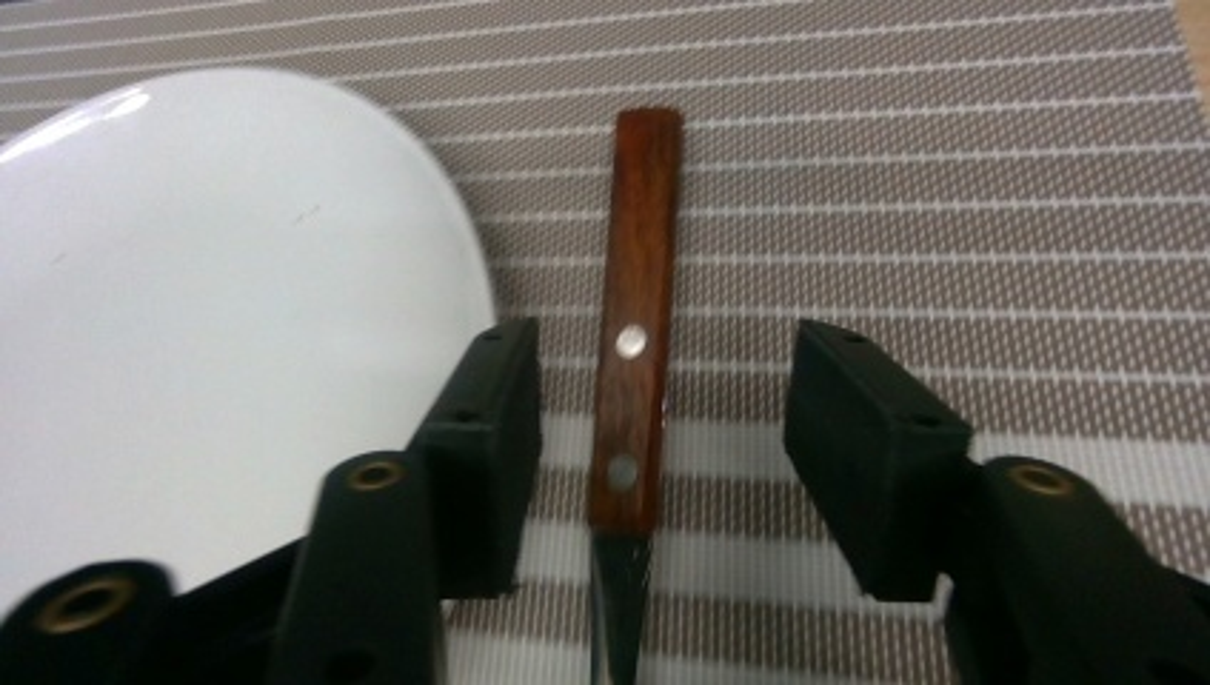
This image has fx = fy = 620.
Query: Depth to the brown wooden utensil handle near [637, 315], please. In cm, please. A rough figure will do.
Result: 13 cm
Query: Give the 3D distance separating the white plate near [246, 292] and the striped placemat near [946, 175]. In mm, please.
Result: 172 mm
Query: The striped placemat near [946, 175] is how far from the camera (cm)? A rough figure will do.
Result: 14 cm
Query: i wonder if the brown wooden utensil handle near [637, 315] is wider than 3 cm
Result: no
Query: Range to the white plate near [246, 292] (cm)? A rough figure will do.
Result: 16 cm
